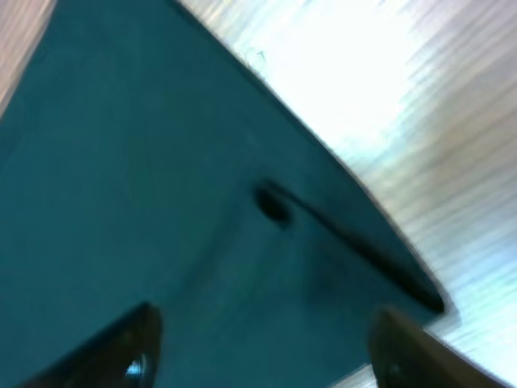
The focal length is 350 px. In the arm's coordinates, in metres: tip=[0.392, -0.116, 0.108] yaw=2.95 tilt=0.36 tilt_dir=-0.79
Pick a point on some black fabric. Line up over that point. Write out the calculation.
Black fabric: pixel (122, 216)
Going straight down, the gripper lands at: (323, 210)
Error right in the image: about -0.143 m
Error up in the image: about -0.018 m
Image right, in the arm's axes = (cos(yaw), sin(yaw)) = (cos(2.95), sin(2.95)) = (-0.982, 0.190)
Image up, in the arm's axes = (-sin(yaw), cos(yaw)) = (-0.190, -0.982)
Move = error right * image right + error up * image up = -0.143 * (-0.982, 0.190) + (-0.018) * (-0.190, -0.982) = (0.144, -0.009) m
Target = tip + move = (0.392, -0.116) + (0.144, -0.009) = (0.536, -0.125) m
Length of the move = sqrt(0.144^2 + (-0.009)^2) = 0.144 m
Lined up before moving (within 0.02 m)? 0.144 >= 0.02, so no
